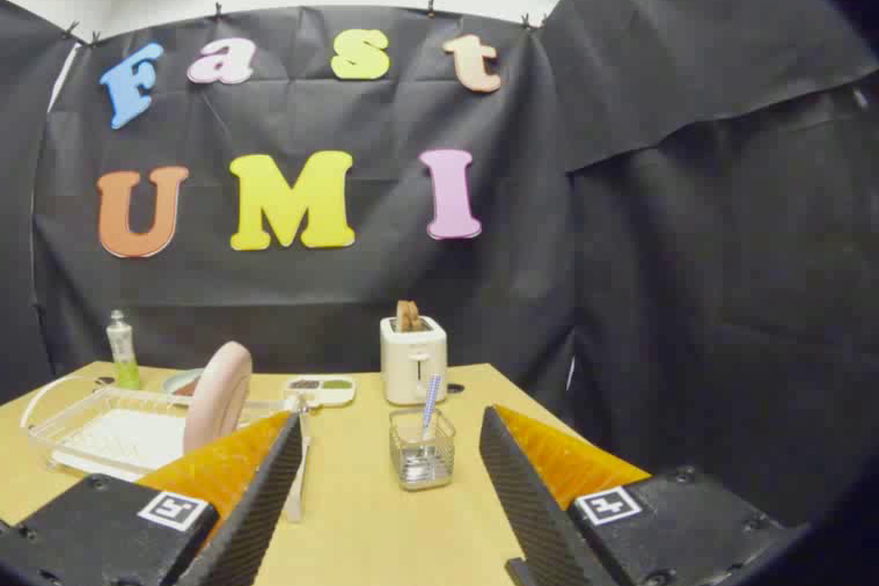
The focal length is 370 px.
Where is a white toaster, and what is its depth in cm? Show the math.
Pixel: (412, 351)
Endpoints: (381, 361), (446, 360)
Span in the image = sqrt((446 - 381)^2 + (361 - 360)^2) = 65 px
Real span: about 12.2 cm
Depth = focal length * real span / span in the image = 370 * 12.2 / 65 = 69.4 cm
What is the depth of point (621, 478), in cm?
7.6
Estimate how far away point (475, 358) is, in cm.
104.6
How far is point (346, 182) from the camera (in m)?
1.00
